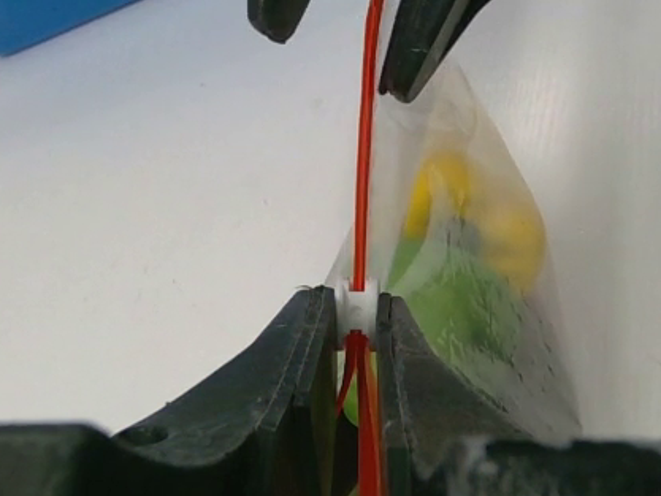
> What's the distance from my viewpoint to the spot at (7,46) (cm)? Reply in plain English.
The estimated depth of the spot at (7,46) from the camera is 58.0 centimetres.
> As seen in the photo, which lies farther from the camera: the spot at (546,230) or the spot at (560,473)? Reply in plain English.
In this photo, of the spot at (546,230) and the spot at (560,473), the more distant one is the spot at (546,230).
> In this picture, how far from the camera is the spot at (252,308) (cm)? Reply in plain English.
Seen from the camera, the spot at (252,308) lies at a depth of 43.7 centimetres.
